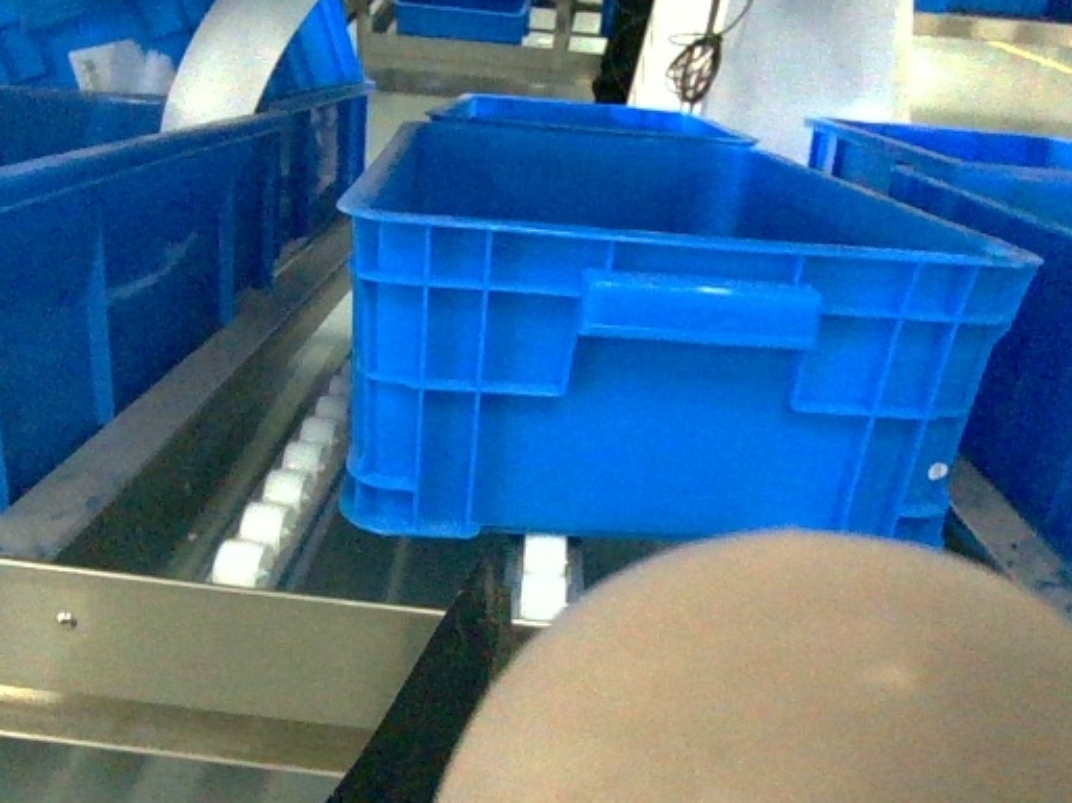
Depth estimate for the handle at 628,303, please. Give it in millimeters. Reply in plain English.
Looks like 363 mm.
How long is the handle at 628,303, measured along its longest visible side? Give it in millimeters. Reply in plain English.
104 mm, roughly.
Width across the handle at 628,303, please. Give it in millimeters. Reply in plain English.
28 mm wide.
